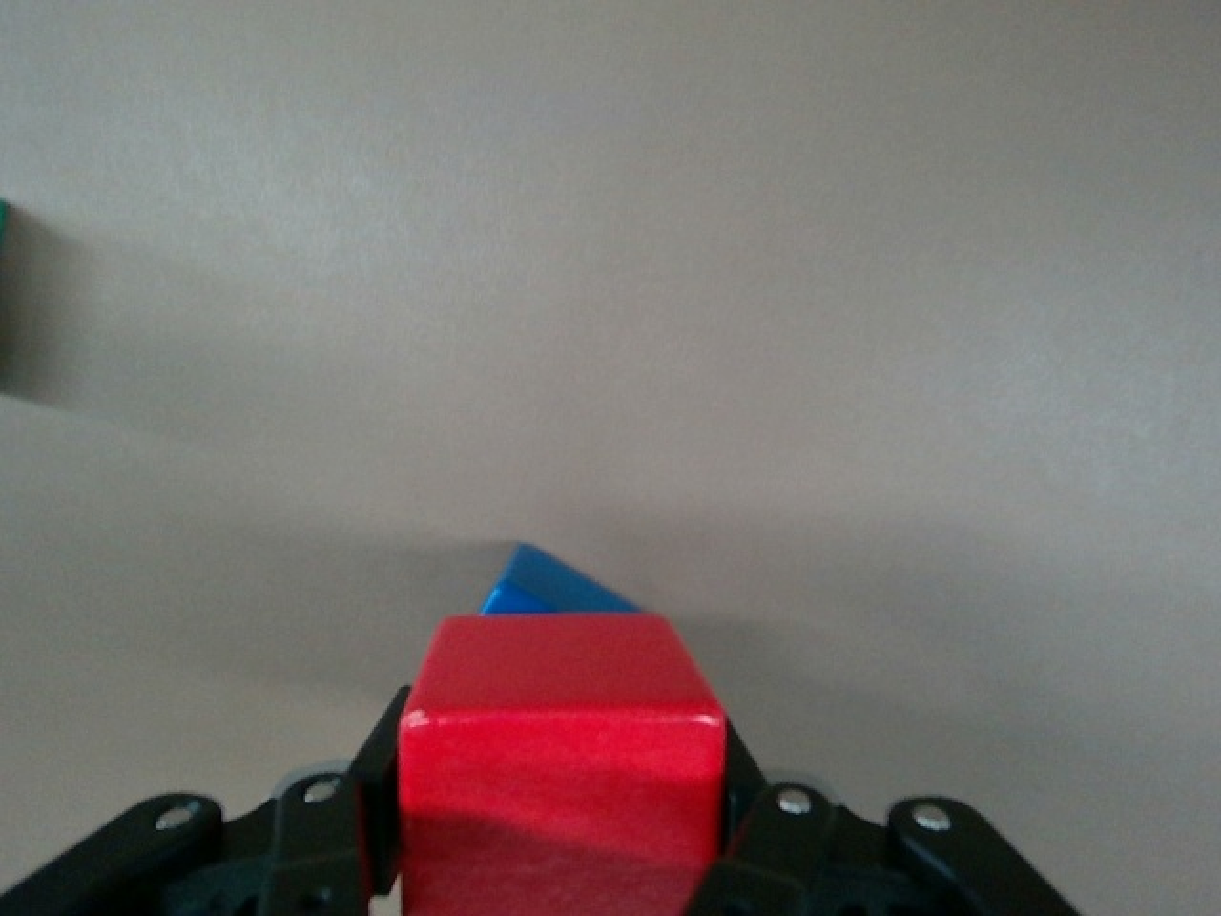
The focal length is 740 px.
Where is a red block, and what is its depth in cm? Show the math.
Location: (561, 739)
Opposite edges: (401, 765), (722, 765)
Size in pixels = 722 - 401 = 321 px
True size ≈ 5.5 cm
Distance = focal length × true size / size in pixels = 740 × 5.5 / 321 = 12.7 cm
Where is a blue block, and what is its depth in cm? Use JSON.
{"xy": [537, 582], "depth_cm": 20.3}
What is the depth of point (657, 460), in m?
0.227
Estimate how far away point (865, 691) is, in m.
0.234
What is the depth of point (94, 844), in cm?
10.1
